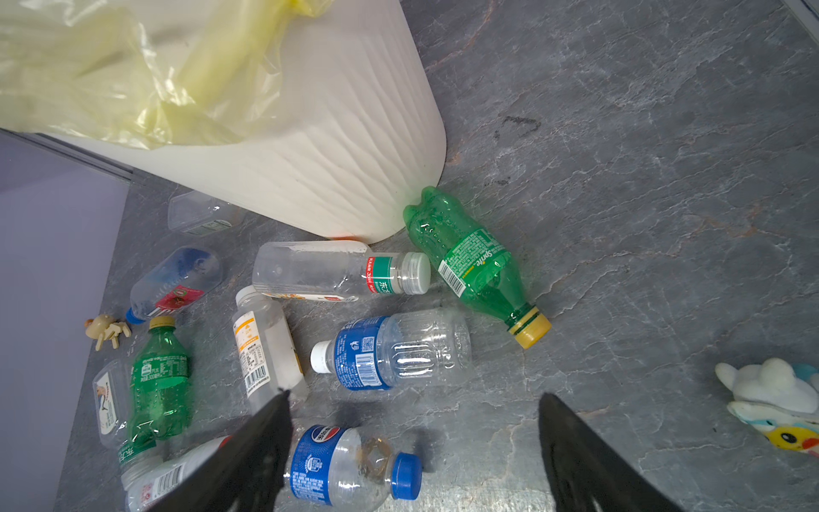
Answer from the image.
### The Pepsi bottle at [346, 465] doesn't move. Which way, right or left, does the green Sprite bottle at [474, 266] need to travel in the image to reach it?
left

### In this gripper-camera shot, is the blue-labelled bottle at [389, 350] positioned within 10 inches of the fingertips, measured point to point?
yes

### Relative to the photo, should the Pepsi bottle at [346, 465] be pushed down or up so it arrives at the green Sprite bottle at [474, 266]?
up

